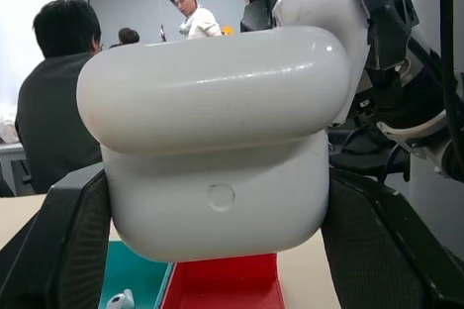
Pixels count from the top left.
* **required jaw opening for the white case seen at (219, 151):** 5.0 cm.
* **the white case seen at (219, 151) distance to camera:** 8.3 cm.
